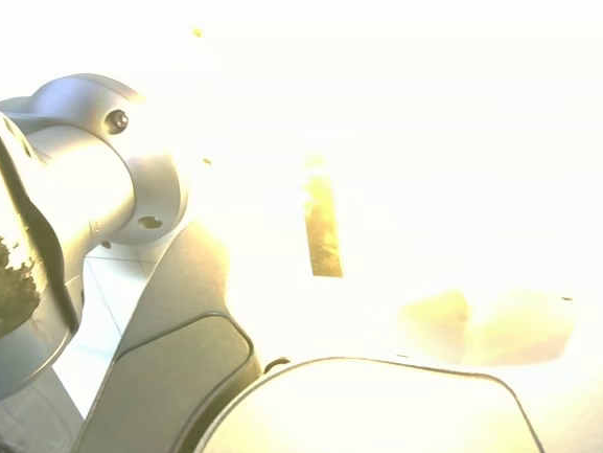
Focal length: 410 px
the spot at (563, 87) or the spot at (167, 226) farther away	the spot at (167, 226)
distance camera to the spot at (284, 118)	20.3 centimeters
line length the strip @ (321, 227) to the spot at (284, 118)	6.4 centimeters
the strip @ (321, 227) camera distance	23.1 centimeters
